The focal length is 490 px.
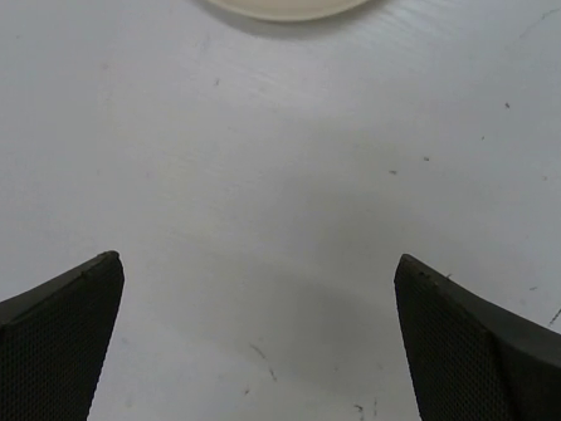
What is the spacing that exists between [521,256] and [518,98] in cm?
10.1

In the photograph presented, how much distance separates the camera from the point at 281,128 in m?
0.32

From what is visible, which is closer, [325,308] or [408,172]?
[408,172]

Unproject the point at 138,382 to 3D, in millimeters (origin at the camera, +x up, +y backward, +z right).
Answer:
(-136, -386, -111)

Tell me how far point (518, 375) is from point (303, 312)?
28.3 cm

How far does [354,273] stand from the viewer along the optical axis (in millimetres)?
338

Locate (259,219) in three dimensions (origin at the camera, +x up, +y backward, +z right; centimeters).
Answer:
(-0.6, -33.9, -1.4)

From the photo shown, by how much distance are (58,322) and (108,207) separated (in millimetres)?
261

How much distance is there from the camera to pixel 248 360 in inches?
14.44

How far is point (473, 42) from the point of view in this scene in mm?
292

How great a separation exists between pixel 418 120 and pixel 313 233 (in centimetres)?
10.0

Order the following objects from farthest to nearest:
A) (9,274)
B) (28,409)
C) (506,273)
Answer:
1. (9,274)
2. (506,273)
3. (28,409)

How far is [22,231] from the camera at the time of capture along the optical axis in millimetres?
369

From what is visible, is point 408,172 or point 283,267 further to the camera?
point 283,267

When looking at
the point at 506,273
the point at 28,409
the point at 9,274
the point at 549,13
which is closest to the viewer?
the point at 28,409

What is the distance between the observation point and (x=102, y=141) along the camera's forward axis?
34.2cm

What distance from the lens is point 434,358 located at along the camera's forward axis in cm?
11.1

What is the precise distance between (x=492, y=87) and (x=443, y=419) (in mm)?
244

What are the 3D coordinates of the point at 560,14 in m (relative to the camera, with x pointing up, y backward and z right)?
(0.113, -0.282, 0.162)

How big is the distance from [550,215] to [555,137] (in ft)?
0.16

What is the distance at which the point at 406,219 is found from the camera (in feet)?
1.06

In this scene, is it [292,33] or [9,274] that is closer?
[292,33]

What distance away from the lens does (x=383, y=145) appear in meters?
0.32
